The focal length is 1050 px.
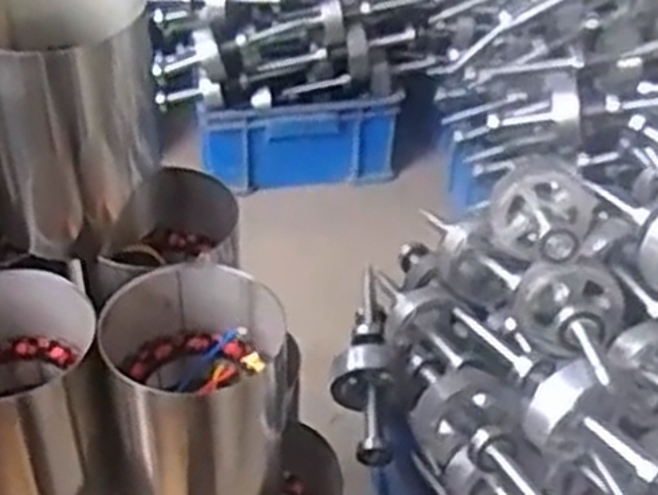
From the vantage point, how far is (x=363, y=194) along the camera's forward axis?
1.596 m

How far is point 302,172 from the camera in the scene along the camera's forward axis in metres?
1.555

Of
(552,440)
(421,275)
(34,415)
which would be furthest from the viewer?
(421,275)

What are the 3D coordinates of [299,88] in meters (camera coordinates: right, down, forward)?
(-0.044, -0.225, 1.513)

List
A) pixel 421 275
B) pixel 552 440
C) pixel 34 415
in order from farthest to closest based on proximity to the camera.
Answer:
pixel 421 275 > pixel 552 440 > pixel 34 415

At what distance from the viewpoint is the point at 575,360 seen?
785mm

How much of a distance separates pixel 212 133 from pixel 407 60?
290 millimetres

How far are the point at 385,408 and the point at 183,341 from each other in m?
0.278

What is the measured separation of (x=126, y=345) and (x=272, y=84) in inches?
32.74

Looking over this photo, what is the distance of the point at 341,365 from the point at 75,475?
315 mm

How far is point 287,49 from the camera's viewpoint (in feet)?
4.826

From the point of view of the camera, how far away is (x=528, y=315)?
0.856 meters

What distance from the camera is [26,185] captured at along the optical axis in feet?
2.328

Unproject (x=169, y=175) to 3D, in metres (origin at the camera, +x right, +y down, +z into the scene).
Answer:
(-0.118, -0.053, 0.771)

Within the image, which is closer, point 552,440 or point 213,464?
point 213,464

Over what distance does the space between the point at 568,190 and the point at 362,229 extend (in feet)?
2.381

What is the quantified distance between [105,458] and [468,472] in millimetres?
291

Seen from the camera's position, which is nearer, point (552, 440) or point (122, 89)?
point (122, 89)

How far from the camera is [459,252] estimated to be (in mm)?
927

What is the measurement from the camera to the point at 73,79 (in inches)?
26.37

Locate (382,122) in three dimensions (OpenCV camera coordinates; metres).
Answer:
(0.075, -0.178, 1.543)

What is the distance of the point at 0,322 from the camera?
2.378 feet
